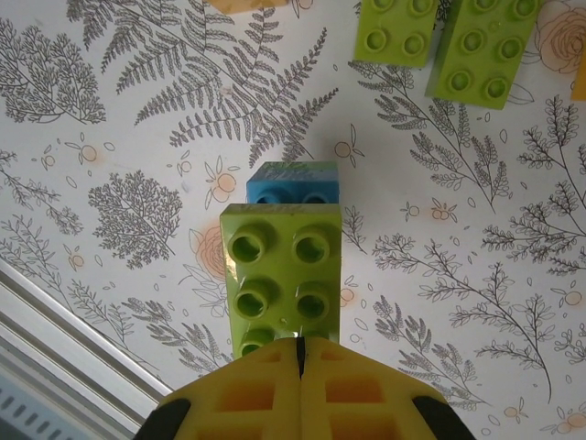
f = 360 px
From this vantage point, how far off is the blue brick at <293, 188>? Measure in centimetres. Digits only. 12.2
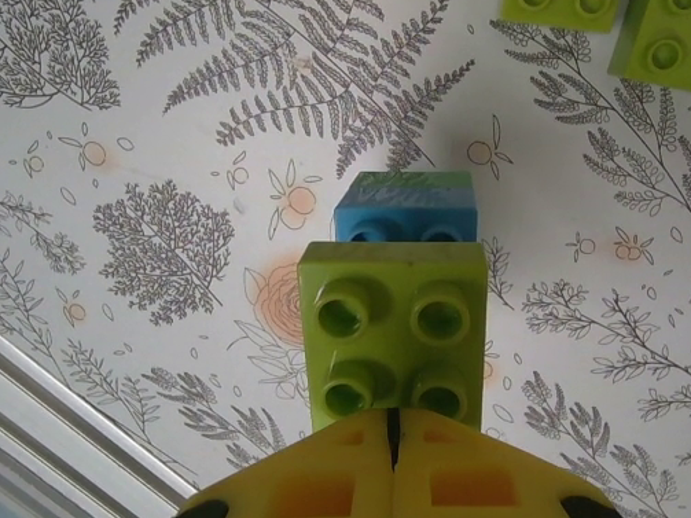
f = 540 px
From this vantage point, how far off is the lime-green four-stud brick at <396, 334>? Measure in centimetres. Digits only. 9.6
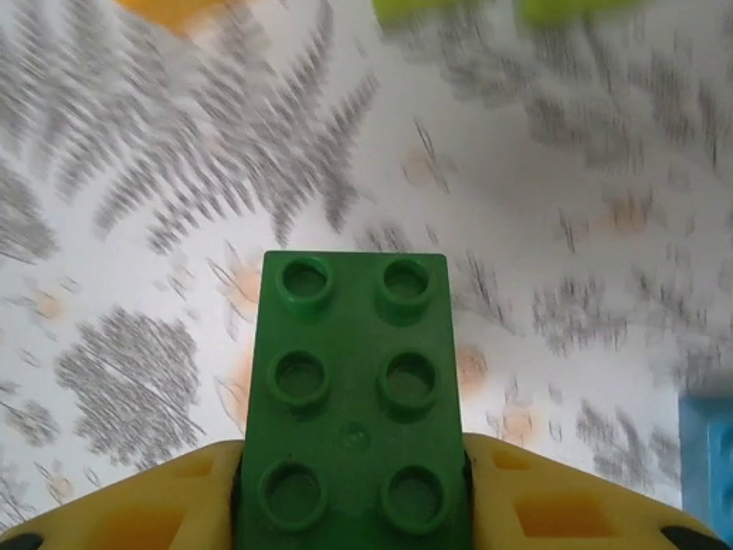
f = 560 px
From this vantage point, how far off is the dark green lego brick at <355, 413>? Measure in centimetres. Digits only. 8.5
